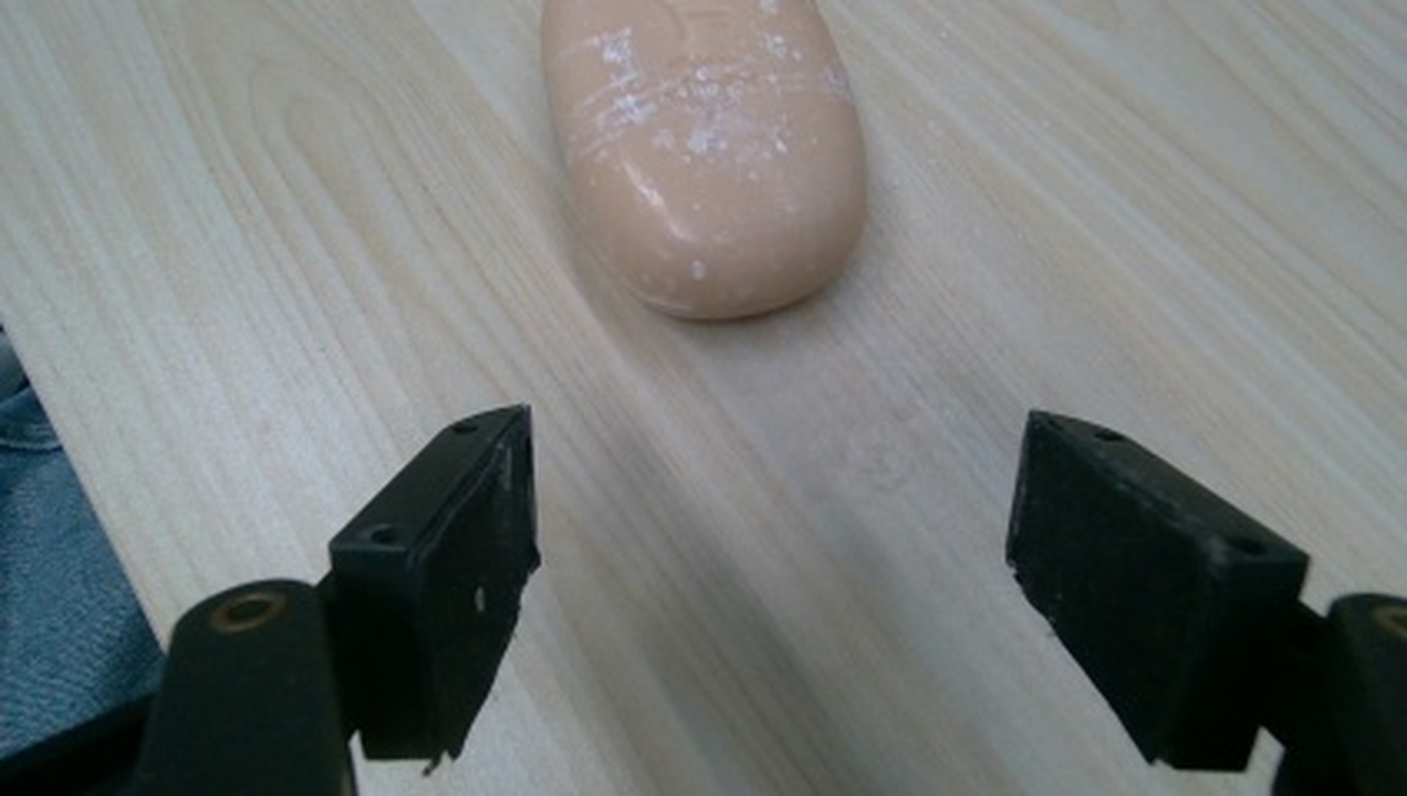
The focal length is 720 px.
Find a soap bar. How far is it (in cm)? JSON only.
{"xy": [708, 140], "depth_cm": 12.8}
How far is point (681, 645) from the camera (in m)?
0.129
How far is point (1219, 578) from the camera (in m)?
0.062
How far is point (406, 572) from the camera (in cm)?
6.2
